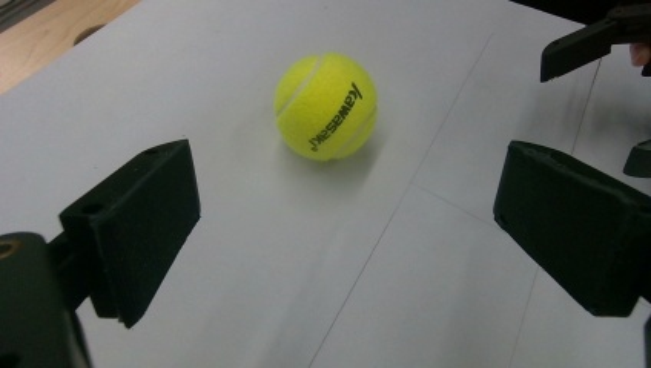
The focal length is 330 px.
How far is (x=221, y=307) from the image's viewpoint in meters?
0.184

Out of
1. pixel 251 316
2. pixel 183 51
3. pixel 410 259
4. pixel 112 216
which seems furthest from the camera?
pixel 183 51

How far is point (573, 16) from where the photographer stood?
1.149ft

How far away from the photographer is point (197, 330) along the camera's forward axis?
178 mm

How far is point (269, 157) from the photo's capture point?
236 millimetres

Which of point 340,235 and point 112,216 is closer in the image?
point 112,216

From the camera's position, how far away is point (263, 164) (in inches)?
9.16

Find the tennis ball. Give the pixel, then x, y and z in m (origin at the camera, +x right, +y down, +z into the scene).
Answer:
[326, 106], at (0.001, -0.042, 0.183)

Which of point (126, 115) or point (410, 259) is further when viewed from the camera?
point (126, 115)

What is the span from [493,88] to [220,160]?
0.229 meters

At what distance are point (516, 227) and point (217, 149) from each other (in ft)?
0.660

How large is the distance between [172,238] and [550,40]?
1.213 ft

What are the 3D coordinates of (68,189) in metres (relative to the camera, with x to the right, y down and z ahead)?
(-0.168, 0.004, 0.217)

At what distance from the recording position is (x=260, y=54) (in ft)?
0.947

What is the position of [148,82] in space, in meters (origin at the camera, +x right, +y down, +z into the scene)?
(-0.142, -0.082, 0.267)

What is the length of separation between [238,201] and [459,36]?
0.254 m

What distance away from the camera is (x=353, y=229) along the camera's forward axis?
0.212 m

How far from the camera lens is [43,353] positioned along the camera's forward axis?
0.041 metres
